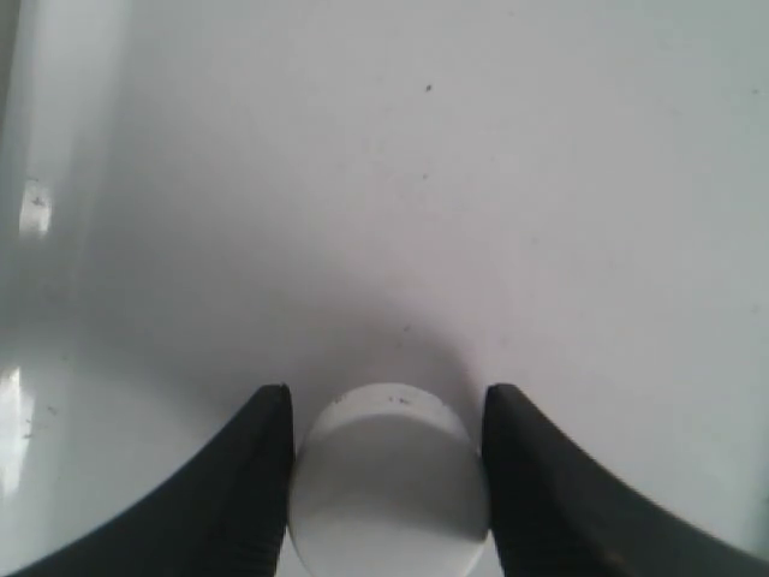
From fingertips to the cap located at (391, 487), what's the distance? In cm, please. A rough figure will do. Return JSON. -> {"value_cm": 2}
